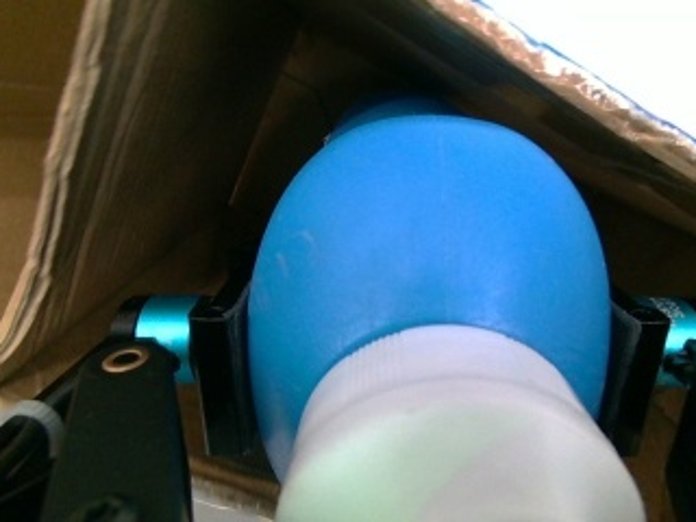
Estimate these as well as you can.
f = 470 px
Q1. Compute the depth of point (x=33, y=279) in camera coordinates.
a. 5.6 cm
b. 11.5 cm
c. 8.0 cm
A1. c. 8.0 cm

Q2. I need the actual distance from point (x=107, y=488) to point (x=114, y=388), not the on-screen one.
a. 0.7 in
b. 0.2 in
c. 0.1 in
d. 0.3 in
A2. a. 0.7 in

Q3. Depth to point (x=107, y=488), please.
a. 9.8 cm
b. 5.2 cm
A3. b. 5.2 cm

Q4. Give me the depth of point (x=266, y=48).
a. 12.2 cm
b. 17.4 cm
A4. b. 17.4 cm

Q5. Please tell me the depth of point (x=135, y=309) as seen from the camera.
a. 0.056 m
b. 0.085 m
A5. b. 0.085 m

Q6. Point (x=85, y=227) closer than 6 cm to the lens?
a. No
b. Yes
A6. a. No

